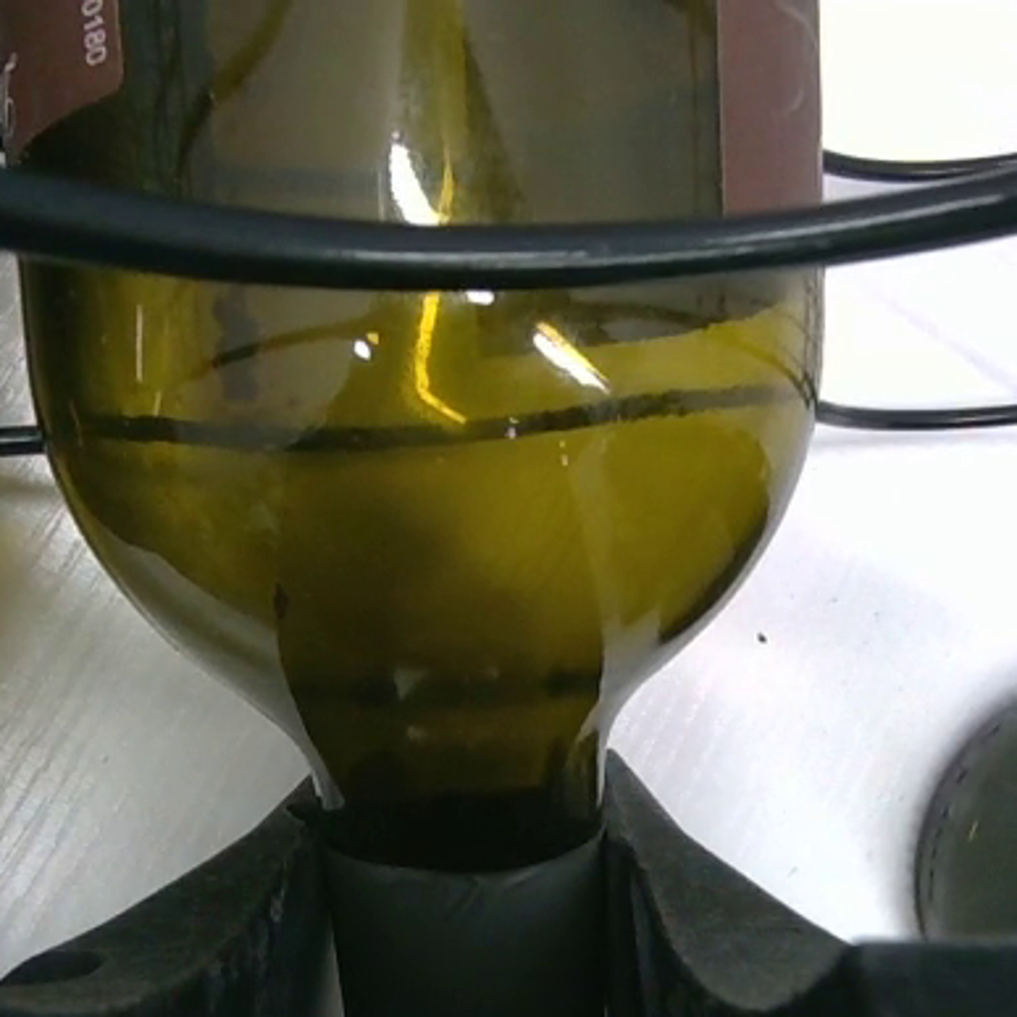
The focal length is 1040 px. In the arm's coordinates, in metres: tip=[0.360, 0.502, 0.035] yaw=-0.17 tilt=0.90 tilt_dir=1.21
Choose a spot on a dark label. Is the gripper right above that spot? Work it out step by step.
Dark label: at (56, 45)
Where the gripper would land: (480, 772)
Offset right in the image ≈ -0.046 m
Offset up in the image ≈ 0.066 m
Image right, in the arm's axes = (cos(yaw), sin(yaw)) = (cos(-0.17), sin(-0.17)) = (0.986, -0.169)
Image up, in the arm's axes = (-sin(yaw), cos(yaw)) = (0.169, 0.986)
Move = offset right × image right + offset up × image up = -0.046 × (0.986, -0.169) + 0.066 × (0.169, 0.986) = (-0.034, 0.073) m
Target = tip + move = (0.360, 0.502) + (-0.034, 0.073) = (0.326, 0.575) m
Length of the move = √((-0.034)² + 0.073²) = 0.081 m
Lined up (within 0.02 m)? 0.081 ≥ 0.02, so no
